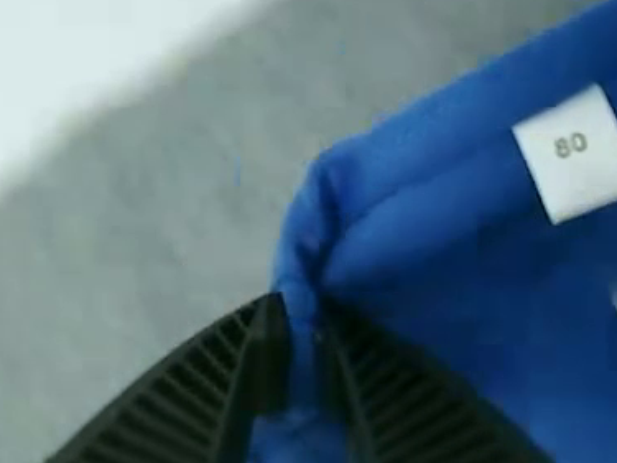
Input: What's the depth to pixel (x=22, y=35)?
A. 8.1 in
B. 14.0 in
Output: B
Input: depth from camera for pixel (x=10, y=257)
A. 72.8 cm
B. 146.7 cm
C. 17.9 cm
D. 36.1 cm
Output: D
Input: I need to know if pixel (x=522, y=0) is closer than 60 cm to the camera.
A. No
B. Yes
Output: B
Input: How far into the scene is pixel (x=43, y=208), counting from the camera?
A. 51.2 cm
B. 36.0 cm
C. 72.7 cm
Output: B
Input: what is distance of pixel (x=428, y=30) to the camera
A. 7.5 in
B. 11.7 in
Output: B
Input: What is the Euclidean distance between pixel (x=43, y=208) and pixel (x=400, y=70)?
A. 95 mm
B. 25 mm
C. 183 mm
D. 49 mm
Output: C
